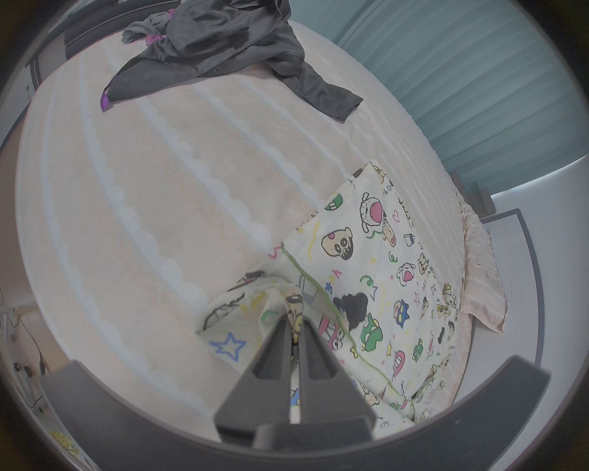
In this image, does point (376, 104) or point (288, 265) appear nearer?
point (288, 265)

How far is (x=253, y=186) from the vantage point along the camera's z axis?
0.496 feet

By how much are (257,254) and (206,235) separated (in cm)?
4.7

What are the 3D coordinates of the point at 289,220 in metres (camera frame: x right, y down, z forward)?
(-0.005, -0.016, 0.160)

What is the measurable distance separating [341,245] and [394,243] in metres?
0.123

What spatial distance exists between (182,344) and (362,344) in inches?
7.16

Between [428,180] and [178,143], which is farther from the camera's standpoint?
[428,180]

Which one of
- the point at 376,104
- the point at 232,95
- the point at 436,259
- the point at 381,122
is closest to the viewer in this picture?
the point at 232,95

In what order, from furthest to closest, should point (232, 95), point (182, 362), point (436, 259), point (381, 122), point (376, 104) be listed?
point (376, 104), point (381, 122), point (436, 259), point (232, 95), point (182, 362)

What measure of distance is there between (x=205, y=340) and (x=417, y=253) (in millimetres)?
346

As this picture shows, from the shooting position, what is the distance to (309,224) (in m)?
0.164

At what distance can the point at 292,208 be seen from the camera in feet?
0.539

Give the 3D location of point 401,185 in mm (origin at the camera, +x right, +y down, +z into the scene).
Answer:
(232, -108, 295)

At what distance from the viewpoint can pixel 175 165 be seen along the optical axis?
12.2cm

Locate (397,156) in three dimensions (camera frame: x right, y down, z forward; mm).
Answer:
(260, -199, 331)

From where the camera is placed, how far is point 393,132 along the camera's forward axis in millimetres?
380

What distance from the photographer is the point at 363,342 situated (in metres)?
0.155

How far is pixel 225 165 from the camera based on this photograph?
0.472 ft

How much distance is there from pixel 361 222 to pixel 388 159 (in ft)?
0.744

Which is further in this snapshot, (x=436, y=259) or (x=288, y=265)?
(x=436, y=259)

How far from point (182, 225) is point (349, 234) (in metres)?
0.169

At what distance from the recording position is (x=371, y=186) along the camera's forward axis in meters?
0.215

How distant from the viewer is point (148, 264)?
9.7 cm
